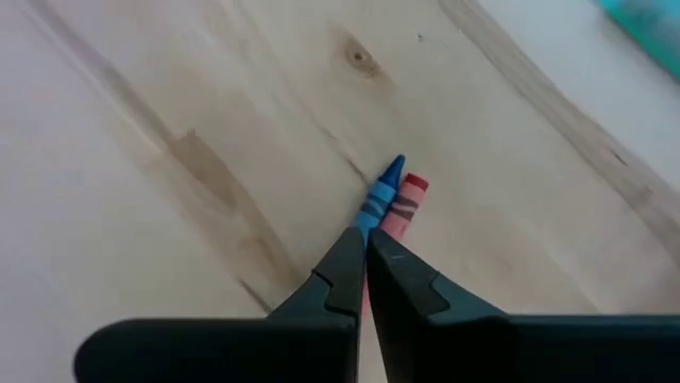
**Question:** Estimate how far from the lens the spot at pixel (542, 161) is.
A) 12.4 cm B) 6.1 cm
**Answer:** A

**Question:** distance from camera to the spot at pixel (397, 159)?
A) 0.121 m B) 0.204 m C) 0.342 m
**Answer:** A

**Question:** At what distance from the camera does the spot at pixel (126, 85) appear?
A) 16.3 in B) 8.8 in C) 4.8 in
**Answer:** C

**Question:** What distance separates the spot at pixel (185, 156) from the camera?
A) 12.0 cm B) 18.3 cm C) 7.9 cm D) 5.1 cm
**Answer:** A

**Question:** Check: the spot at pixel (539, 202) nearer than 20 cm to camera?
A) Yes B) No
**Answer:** A

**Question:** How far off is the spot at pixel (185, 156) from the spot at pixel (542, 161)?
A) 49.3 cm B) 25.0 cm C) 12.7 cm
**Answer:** C

